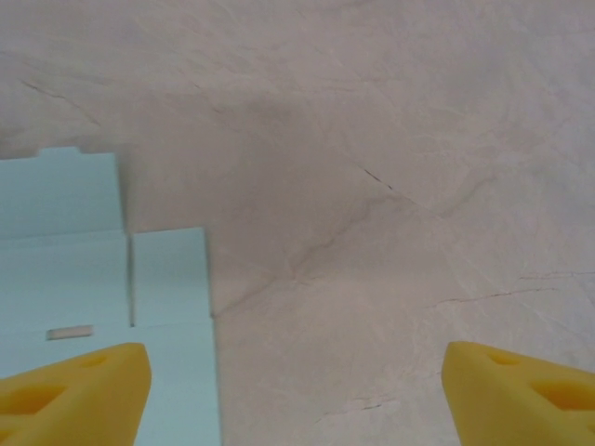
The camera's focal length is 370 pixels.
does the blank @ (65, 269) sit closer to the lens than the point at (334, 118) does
yes
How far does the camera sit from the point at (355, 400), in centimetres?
17 centimetres or so.
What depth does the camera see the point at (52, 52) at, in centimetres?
20 centimetres, roughly.
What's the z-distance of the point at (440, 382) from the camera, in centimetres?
It's about 18 centimetres away.
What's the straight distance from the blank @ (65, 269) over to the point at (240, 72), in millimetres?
That's roughly 137 millimetres.
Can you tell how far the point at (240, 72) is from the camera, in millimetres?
Estimated at 204 millimetres.
